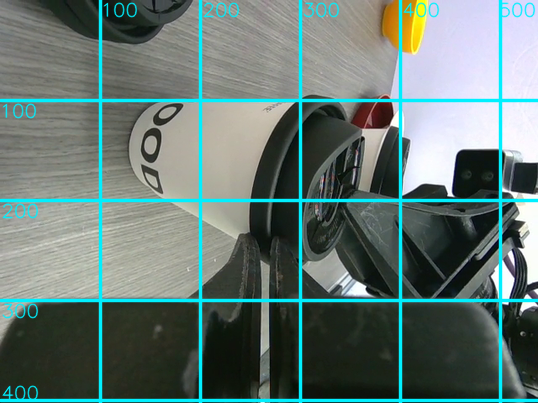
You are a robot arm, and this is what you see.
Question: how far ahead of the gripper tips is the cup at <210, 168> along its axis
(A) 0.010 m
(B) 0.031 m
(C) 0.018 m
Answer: (B)

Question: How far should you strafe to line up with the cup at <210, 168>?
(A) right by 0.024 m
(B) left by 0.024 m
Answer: (B)

